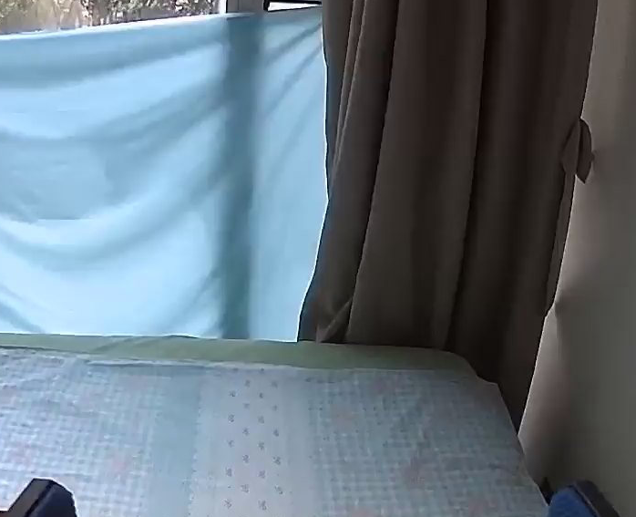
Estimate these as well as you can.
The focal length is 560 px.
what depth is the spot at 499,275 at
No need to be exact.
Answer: 109 cm
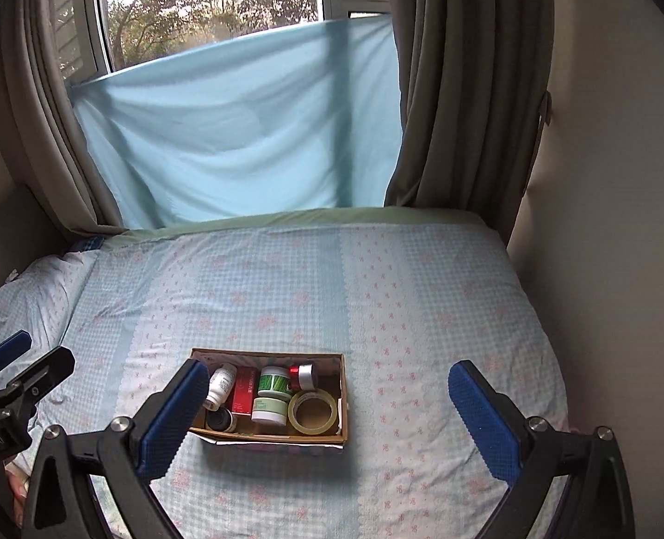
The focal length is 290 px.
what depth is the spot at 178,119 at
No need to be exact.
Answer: 83 cm
